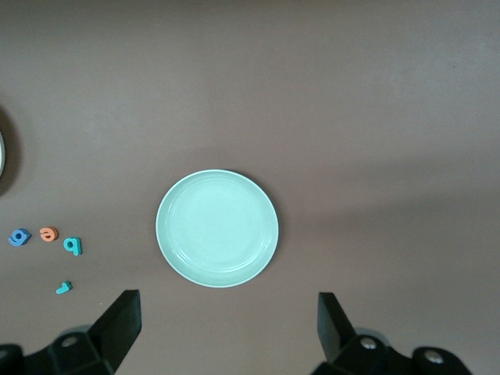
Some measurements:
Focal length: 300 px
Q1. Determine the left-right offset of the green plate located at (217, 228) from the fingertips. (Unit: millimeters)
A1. Left by 44 mm.

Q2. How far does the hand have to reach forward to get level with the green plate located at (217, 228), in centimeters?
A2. 34.2 cm.

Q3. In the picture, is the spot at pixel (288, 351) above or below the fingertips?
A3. Below.

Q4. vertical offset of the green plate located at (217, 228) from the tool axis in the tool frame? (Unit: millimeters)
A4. Down by 47 mm.

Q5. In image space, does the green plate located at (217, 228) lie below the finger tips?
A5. No.

